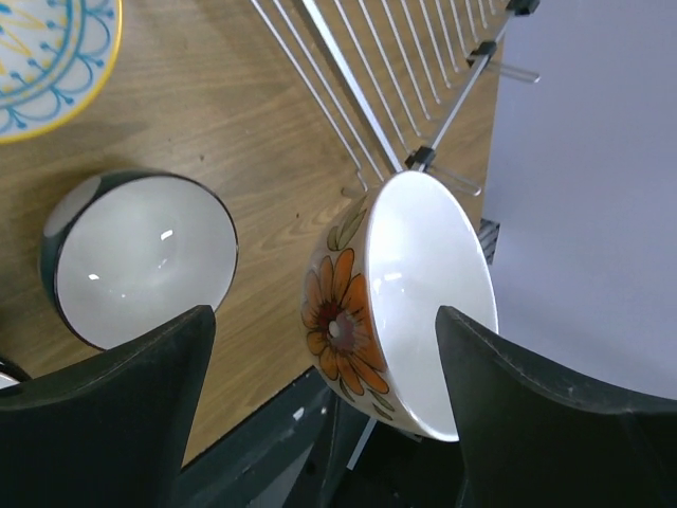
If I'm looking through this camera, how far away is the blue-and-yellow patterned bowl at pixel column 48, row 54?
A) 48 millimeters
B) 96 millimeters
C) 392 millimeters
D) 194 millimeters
D) 194 millimeters
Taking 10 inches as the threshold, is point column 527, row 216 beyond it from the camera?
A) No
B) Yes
B) Yes
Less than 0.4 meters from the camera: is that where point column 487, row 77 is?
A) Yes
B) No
B) No
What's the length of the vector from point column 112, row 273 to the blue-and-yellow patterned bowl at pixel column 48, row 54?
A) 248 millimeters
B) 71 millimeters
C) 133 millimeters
C) 133 millimeters
